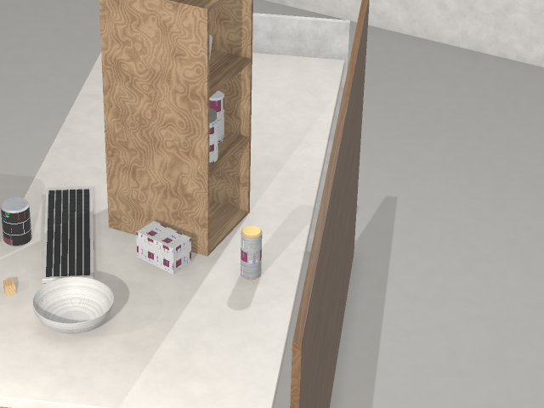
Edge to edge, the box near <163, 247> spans 0.3 feet.
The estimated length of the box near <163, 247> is 0.5 feet.
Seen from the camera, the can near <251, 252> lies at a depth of 12.3 feet.
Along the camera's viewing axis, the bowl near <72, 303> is 12.0 feet out.
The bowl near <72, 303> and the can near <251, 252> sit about 1.5 feet from each other.
